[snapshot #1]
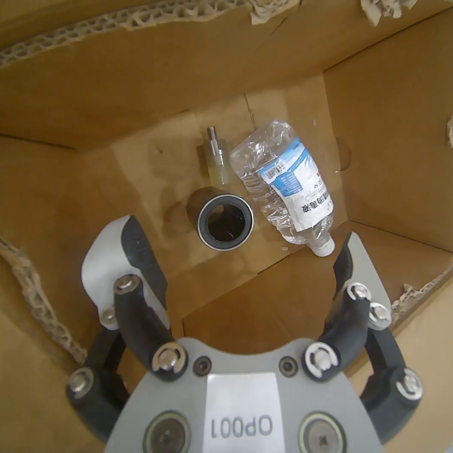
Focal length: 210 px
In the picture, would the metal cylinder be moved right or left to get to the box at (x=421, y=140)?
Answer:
right
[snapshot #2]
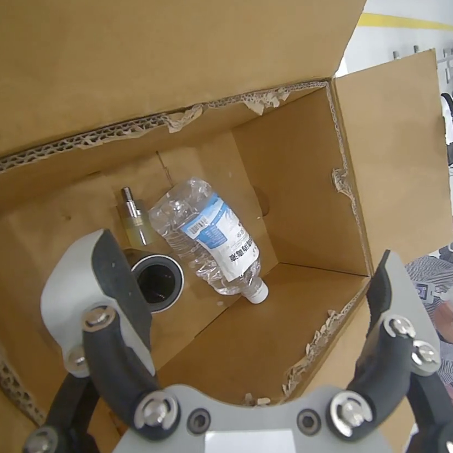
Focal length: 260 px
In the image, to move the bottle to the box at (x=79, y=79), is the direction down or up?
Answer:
up
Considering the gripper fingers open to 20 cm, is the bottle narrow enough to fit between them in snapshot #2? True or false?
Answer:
True.
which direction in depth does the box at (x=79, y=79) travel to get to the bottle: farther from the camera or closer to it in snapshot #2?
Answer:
farther
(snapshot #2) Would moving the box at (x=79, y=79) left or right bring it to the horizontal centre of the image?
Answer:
right
